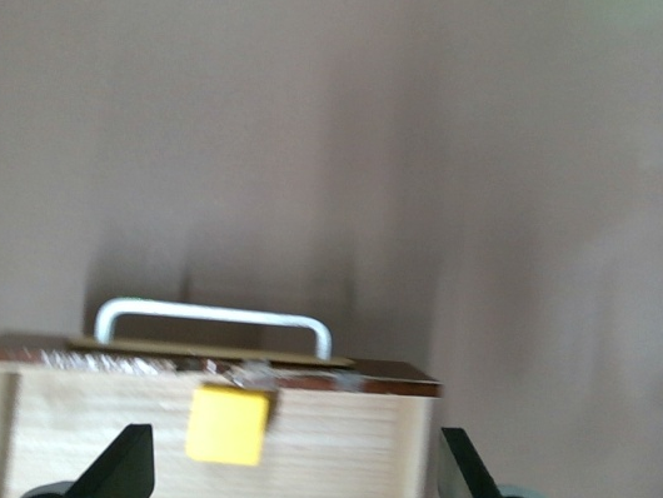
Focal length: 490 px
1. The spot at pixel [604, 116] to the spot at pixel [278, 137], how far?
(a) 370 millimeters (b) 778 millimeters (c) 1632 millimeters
(a)
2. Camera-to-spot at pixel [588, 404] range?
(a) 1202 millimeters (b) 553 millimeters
(b)
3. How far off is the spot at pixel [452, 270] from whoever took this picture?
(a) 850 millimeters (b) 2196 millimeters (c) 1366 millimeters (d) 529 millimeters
(d)
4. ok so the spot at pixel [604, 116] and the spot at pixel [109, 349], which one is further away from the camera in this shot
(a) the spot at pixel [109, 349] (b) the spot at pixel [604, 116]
(b)
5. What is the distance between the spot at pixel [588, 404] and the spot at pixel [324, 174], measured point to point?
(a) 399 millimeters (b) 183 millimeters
(a)
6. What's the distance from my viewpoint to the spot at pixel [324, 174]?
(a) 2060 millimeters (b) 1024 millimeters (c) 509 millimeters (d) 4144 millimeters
(c)
